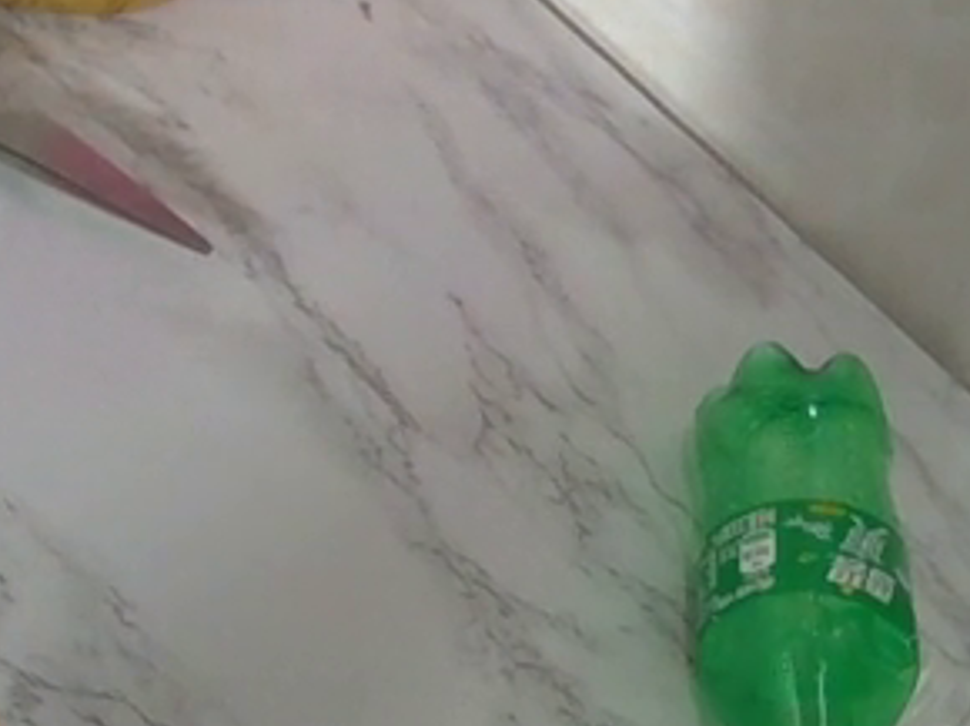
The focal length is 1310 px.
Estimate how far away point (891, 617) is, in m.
0.351
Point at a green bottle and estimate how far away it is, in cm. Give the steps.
Position in the image: (801, 587)
Edges: (697, 622), (911, 622)
Size in pixels = 911 - 697 = 214 px
True size: about 5.8 cm
Distance from the camera = focal length * true size / size in pixels = 1310 * 5.8 / 214 = 35.5 cm
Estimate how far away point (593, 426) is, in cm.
40.0
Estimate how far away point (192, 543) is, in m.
0.278
